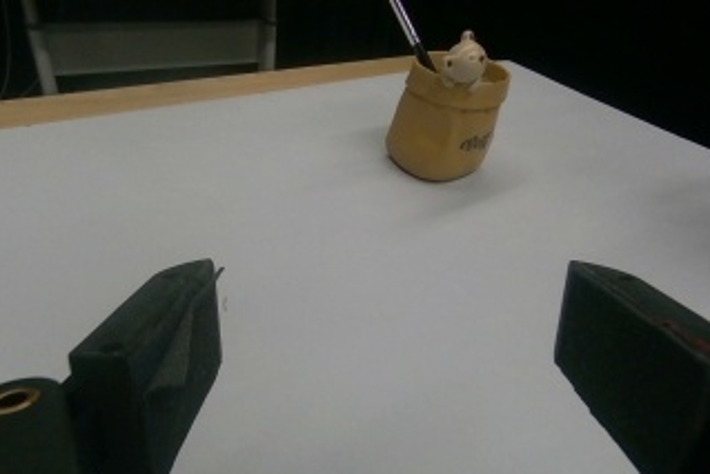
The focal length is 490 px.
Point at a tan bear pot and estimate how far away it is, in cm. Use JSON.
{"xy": [439, 139], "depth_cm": 35.6}
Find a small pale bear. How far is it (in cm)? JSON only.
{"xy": [466, 61], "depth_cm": 31.5}
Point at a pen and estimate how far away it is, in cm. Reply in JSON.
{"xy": [423, 56], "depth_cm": 35.3}
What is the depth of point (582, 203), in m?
0.391
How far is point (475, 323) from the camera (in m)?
0.266
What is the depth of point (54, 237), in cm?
27.0
